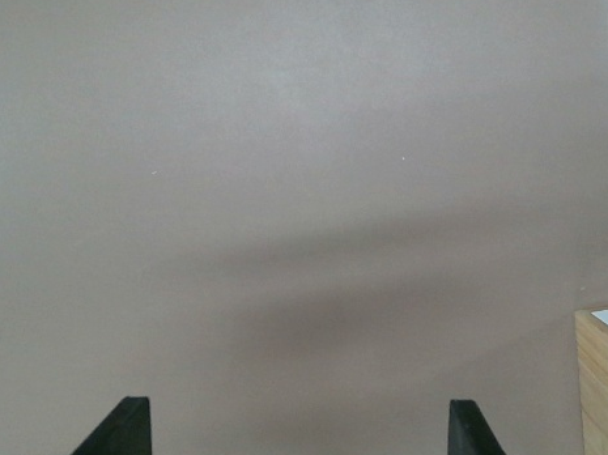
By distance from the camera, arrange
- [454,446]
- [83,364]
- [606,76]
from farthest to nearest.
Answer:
[83,364]
[606,76]
[454,446]

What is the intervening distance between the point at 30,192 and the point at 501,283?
0.542 metres

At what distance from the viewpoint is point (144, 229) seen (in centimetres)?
57.8

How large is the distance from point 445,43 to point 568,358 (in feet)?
1.300

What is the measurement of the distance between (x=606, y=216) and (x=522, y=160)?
12.0 cm

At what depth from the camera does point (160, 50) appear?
1.790ft

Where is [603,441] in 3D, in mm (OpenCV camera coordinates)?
(343, 245, 560)

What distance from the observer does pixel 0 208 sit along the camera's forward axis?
582mm

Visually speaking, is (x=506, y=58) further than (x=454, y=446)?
Yes

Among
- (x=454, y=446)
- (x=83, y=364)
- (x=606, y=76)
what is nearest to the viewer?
(x=454, y=446)

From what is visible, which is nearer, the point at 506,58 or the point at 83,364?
the point at 506,58

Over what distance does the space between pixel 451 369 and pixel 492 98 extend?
0.317 metres

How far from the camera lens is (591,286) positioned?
0.575 m

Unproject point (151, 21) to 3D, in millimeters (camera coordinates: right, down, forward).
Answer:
(-162, -219, 541)

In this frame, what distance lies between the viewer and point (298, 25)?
53.5 centimetres

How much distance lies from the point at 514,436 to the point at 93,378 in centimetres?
51.2

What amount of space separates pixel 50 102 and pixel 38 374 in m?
0.315

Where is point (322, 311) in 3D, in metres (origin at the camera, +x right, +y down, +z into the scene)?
(0.022, 0.098, 0.590)

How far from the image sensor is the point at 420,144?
55.2cm

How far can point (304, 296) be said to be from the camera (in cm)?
58.7

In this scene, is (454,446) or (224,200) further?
(224,200)

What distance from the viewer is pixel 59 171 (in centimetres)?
57.1

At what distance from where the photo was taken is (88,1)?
0.542m
